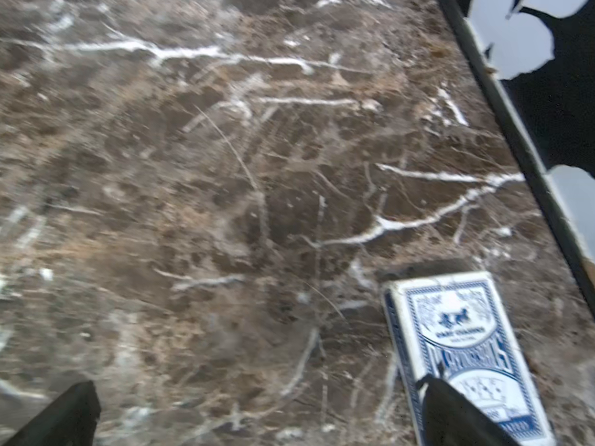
How far forward, along the gripper's axis, is the card box near [464, 355] from the tips of the jaws?

72 millimeters.

Looking at the gripper, is the card box near [464, 355] off to its left or its right?

Right.

